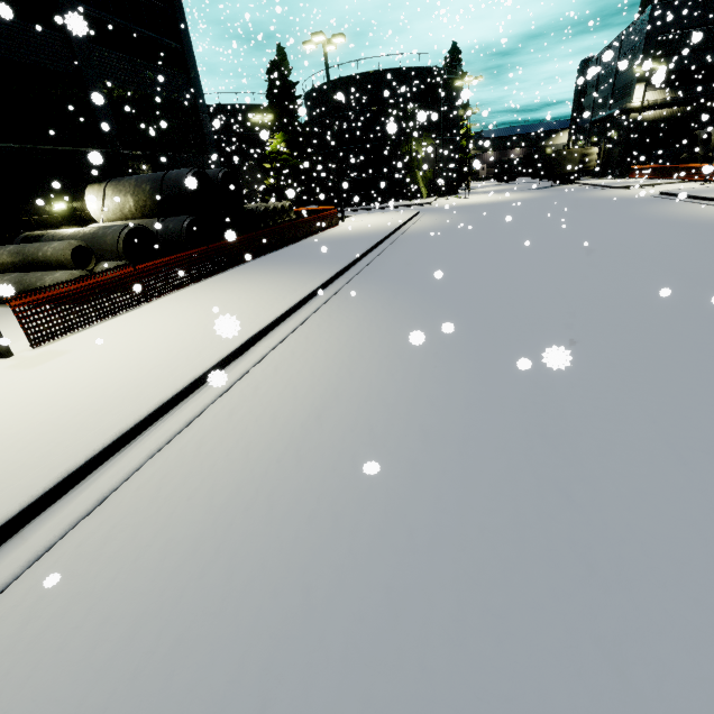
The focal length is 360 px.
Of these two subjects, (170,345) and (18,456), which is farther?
(170,345)

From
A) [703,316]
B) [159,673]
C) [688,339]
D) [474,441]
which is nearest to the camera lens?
[159,673]

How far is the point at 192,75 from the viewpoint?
22833mm

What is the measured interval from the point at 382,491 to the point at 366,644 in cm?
124

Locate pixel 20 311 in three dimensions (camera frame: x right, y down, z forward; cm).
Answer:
(-645, -87, 692)

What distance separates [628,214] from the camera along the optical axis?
17.2 metres

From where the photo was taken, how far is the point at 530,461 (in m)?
3.52

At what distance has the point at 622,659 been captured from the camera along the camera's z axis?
2067 millimetres

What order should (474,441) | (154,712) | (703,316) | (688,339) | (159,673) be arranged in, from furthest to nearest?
(703,316) > (688,339) > (474,441) > (159,673) > (154,712)

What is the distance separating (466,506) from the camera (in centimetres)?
312

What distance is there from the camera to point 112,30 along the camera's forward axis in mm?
17980

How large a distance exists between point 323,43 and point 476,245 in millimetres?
16403

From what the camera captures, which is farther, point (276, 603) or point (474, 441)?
point (474, 441)

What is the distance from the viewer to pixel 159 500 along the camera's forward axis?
139 inches

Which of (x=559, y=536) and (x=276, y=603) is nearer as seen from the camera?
(x=276, y=603)

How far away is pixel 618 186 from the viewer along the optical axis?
30.3 meters

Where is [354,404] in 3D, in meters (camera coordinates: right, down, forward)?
(-0.03, 0.63, 4.72)

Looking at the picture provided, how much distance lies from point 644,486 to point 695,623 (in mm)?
1142

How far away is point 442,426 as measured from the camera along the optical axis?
4.13 metres

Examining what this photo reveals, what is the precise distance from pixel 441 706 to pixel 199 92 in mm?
30705

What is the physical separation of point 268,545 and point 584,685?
2235 mm

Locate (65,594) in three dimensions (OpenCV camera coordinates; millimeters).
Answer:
(-2224, 1813, 2752)

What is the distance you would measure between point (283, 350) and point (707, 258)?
36.2ft
